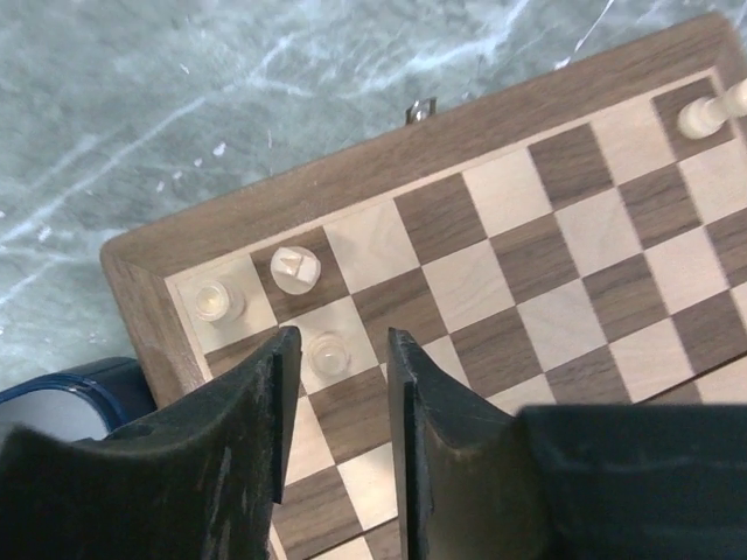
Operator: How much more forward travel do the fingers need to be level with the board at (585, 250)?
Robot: About 6.4 cm, forward only.
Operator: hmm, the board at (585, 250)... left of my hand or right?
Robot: Easy: right.
